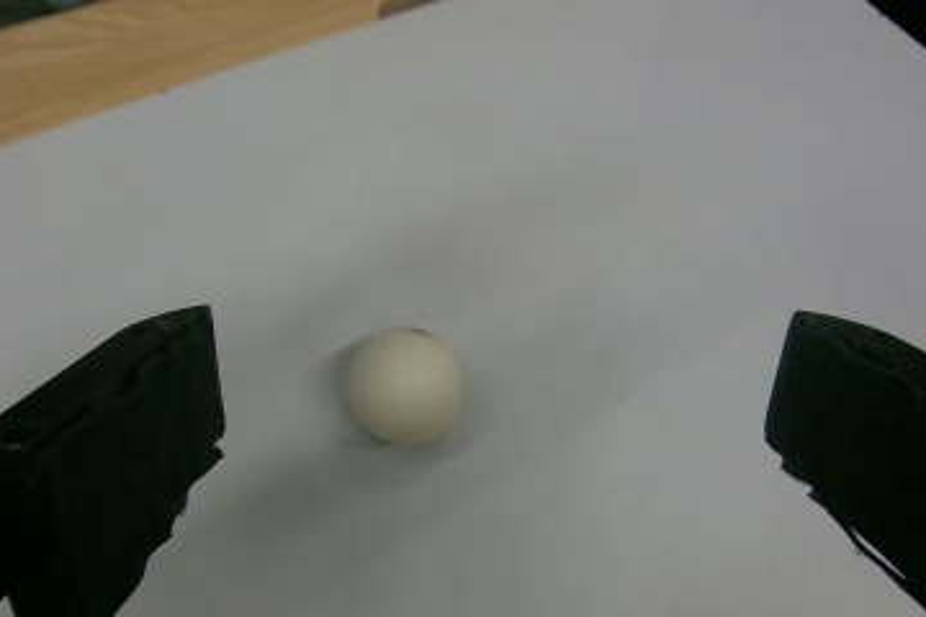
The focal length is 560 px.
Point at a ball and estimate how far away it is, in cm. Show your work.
Pixel: (405, 386)
Edges: (343, 386), (464, 386)
Size in pixels = 464 - 343 = 121 px
Real size ~ 4.1 cm
Distance from the camera = focal length * real size / size in pixels = 560 * 4.1 / 121 = 19.0 cm
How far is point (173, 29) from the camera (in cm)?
29.6
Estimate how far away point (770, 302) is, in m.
0.249
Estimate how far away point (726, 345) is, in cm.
23.8
